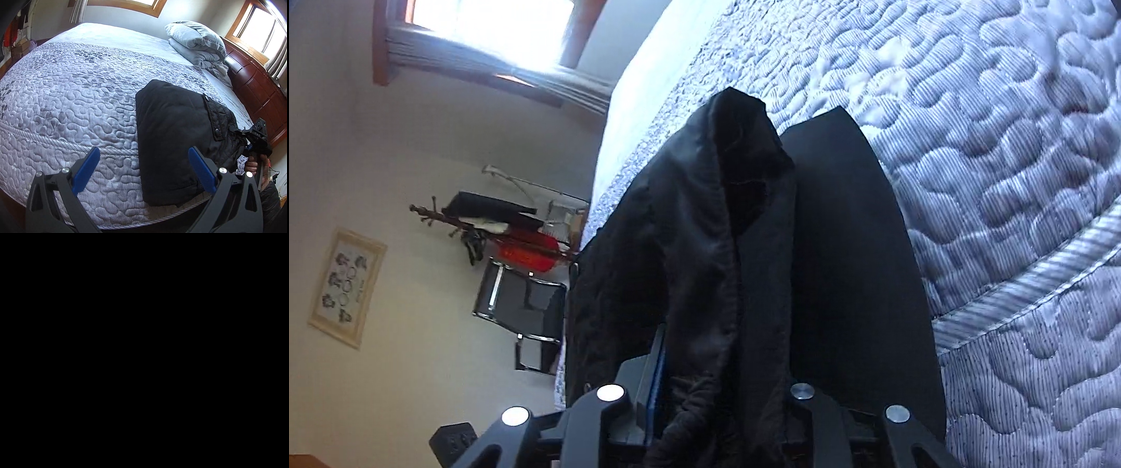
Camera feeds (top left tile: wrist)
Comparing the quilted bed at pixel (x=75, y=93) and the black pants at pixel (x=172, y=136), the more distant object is the quilted bed.
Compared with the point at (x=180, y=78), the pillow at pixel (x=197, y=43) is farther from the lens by 9.7in.
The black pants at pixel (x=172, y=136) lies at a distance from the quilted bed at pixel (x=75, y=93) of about 9.9in.
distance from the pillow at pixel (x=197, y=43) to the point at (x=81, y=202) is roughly 50.2in
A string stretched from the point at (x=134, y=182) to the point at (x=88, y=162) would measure 5.1in.
